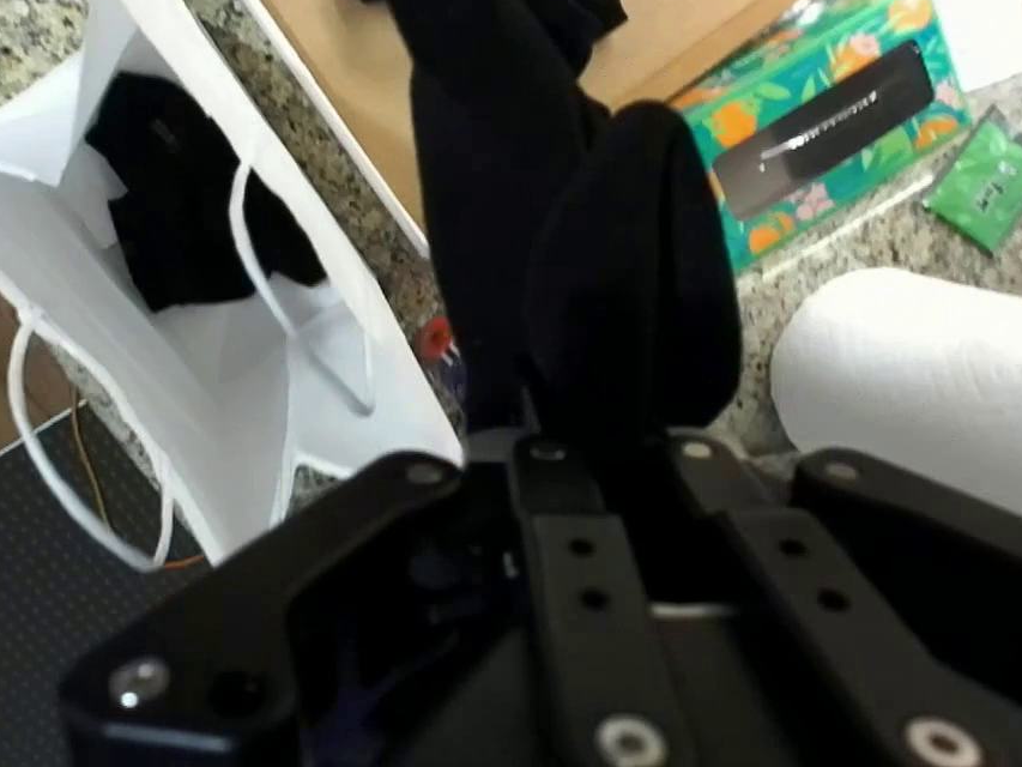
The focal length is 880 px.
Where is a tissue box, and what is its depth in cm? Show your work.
Position in the image: (832, 103)
Opposite edges: (773, 34), (869, 189)
Apparent size = √((869 - 773)² + (189 - 34)²) = 182 px
Real size ≈ 13.2 cm
Distance from the camera = focal length · real size / apparent size = 880 · 13.2 / 182 = 63.8 cm
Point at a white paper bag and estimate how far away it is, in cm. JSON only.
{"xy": [262, 385], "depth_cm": 65.4}
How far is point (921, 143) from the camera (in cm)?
63.6
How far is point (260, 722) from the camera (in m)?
0.085
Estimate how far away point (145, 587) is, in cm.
159.0
